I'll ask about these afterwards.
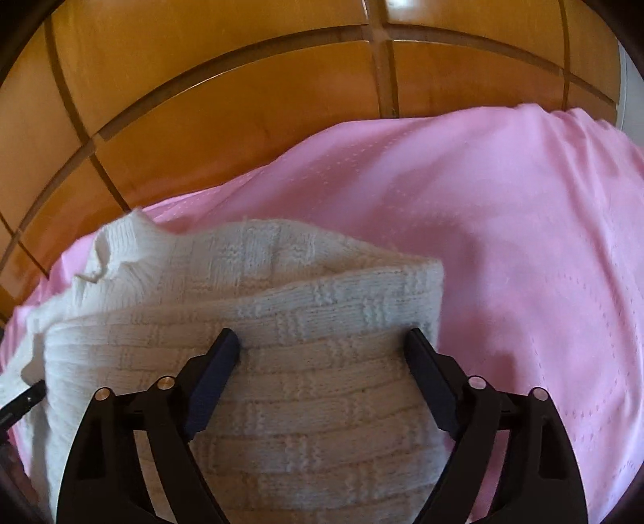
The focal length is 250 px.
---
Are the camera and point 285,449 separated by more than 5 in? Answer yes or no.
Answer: No
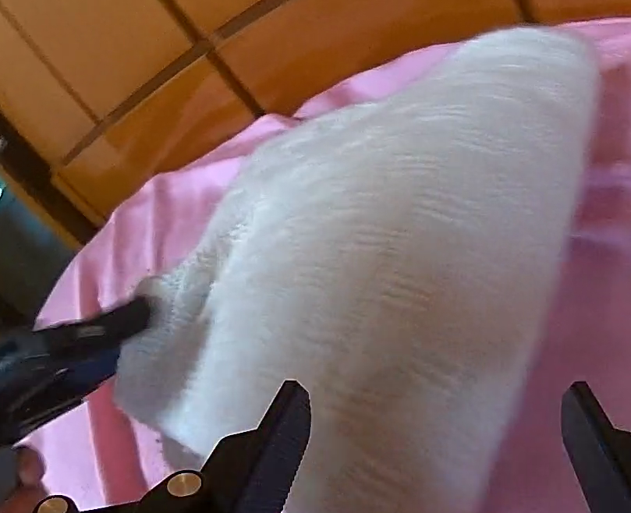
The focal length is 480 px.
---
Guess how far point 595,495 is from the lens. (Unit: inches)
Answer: Depth: 2.9 in.
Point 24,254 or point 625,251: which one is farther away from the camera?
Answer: Point 24,254, by depth.
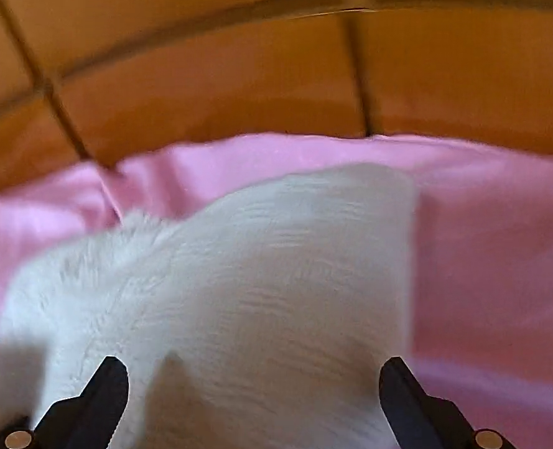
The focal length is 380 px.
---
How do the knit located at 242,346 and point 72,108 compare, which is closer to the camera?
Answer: Pretty sure it's the knit located at 242,346.
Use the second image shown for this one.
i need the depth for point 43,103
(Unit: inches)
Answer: I'd say 34.9 in.
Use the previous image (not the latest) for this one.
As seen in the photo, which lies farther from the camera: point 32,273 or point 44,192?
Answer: That would be point 32,273.
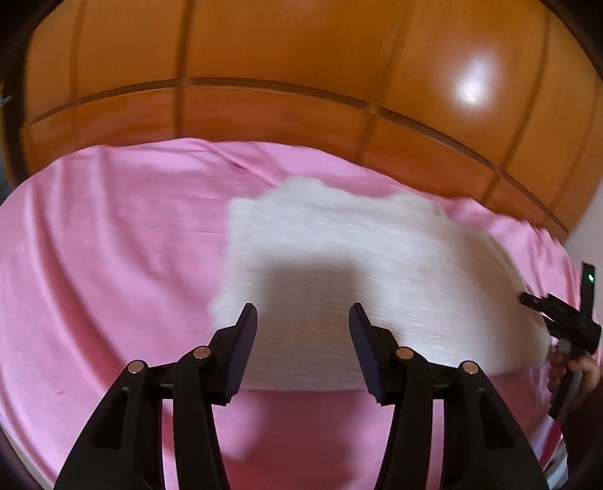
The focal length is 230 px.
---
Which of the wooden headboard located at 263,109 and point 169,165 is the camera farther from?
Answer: The wooden headboard located at 263,109 is the more distant one.
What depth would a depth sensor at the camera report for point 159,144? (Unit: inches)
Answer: It's about 15.0 in away.
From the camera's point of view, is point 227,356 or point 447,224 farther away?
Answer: That would be point 447,224.
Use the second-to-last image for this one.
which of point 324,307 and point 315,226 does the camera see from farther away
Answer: I think point 315,226.
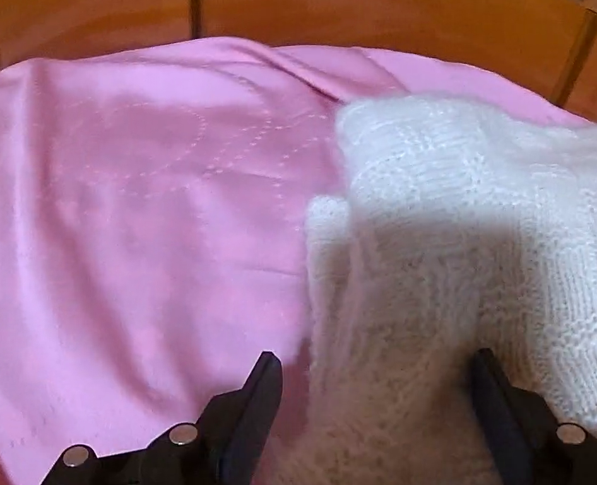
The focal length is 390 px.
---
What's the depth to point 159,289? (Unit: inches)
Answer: It's about 6.6 in away.
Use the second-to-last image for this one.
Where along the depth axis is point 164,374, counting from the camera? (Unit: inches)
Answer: I'd estimate 2.7 in.
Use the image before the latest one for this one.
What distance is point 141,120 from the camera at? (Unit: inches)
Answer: It's about 14.5 in away.
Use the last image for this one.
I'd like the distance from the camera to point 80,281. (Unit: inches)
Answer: Maybe 6.5 in.
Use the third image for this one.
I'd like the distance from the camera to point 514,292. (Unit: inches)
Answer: The depth is 7.2 in.
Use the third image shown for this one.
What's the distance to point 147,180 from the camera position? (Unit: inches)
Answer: Point 147,180 sits about 14.4 in away.
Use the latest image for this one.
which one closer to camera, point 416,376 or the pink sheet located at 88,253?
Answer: point 416,376
